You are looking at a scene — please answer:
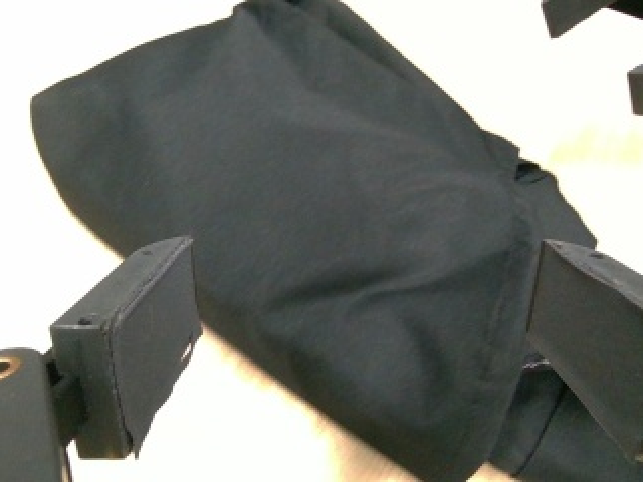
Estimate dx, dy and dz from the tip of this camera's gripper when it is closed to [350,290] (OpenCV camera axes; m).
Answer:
(0.000, 0.010, 0.038)

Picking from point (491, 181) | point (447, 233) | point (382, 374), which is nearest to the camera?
point (382, 374)

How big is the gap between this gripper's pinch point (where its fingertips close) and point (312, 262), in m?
0.04

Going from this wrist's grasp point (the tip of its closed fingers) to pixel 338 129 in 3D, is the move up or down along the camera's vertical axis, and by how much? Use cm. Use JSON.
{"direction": "up", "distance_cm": 5.6}

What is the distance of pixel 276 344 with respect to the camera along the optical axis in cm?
14.7

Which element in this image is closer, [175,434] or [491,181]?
[175,434]

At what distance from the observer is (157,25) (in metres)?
0.30

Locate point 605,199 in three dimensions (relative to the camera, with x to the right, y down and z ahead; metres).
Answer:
(0.157, -0.023, 0.238)

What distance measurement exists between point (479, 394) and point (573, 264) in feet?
0.24

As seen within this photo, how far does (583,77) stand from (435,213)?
9.76 inches

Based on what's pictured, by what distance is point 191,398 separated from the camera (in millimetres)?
148

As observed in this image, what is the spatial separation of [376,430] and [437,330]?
38 millimetres

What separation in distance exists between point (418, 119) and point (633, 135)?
0.17 metres

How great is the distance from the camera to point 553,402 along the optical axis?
156mm

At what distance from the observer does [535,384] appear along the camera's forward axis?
158mm

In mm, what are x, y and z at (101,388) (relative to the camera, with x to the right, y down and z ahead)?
(-32, 22, 64)

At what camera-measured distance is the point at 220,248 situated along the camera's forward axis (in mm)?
157

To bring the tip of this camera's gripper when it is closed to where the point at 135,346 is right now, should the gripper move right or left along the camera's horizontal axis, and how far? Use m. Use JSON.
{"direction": "left", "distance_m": 0.041}

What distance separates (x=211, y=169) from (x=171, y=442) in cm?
9.8

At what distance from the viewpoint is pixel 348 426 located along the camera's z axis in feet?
0.47

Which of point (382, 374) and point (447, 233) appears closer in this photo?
point (382, 374)

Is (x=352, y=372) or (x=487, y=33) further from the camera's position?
(x=487, y=33)

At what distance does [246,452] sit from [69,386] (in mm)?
92

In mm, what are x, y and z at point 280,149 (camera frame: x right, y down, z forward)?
(-17, -37, 178)

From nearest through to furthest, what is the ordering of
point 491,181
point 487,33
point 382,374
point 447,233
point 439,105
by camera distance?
point 382,374, point 447,233, point 491,181, point 439,105, point 487,33

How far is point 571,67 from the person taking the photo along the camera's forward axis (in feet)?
1.09

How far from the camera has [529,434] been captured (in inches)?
5.98
